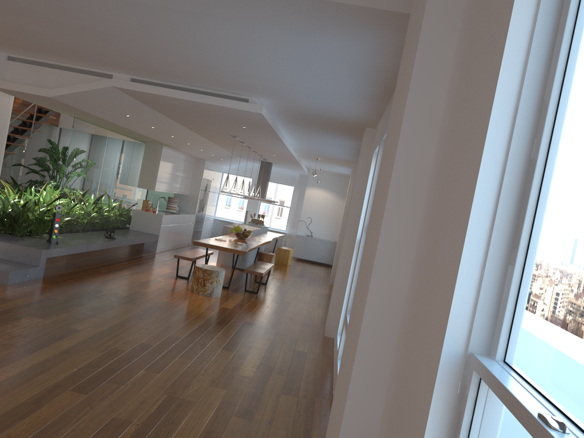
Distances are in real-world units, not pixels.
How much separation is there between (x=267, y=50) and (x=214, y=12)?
0.90 m

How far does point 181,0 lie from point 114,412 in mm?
2643

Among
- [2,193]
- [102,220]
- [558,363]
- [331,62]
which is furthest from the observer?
[102,220]

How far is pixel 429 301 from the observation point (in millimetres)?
1337

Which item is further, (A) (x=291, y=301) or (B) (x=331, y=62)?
(A) (x=291, y=301)

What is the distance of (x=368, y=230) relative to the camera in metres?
2.31

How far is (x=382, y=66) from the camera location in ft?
12.3

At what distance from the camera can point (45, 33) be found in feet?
15.7

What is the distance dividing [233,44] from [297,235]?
36.0ft

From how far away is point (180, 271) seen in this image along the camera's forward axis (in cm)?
913

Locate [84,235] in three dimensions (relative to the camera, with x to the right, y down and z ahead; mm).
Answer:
(-3554, 278, 8646)

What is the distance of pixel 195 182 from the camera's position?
13314 millimetres

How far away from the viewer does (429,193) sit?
65.4 inches

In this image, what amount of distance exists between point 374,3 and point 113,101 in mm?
4857

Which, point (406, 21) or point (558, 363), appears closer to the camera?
point (558, 363)

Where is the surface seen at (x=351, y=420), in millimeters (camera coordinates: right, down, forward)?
(203, 695, 1744)

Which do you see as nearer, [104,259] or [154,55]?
[154,55]

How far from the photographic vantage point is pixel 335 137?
303 inches

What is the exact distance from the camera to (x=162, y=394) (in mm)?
3766

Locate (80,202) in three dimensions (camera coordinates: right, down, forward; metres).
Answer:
(-3.61, -0.29, 8.61)

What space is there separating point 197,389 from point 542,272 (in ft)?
11.5

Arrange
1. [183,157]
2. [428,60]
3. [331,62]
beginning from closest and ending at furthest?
[428,60] → [331,62] → [183,157]

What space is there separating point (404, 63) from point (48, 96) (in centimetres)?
516
